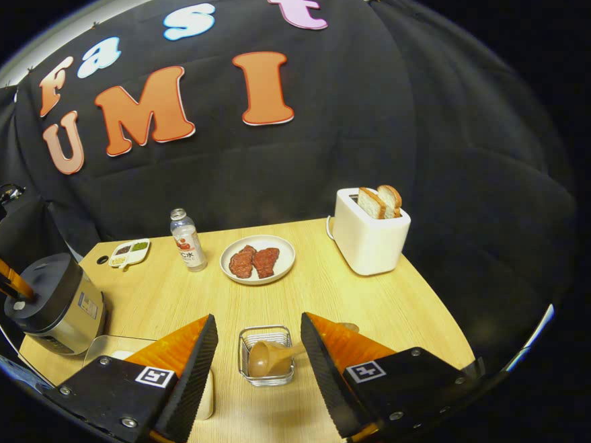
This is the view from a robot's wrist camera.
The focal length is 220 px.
Q1. Depth to point (158, 366), please. I need it in cm.
A1. Maybe 6.3 centimeters.

Q2. Is point (169, 344) in excess of 4 centimeters from the lens? True or false?
A2. true

Q3. Could you figure out which of point (198, 135) and point (334, 150) is farther away?
A3. The more distant is point (334, 150).

Q4. Depth comparison between point (120, 172) and point (227, 304): which is farther?
A4. Point (120, 172) sits farther back.

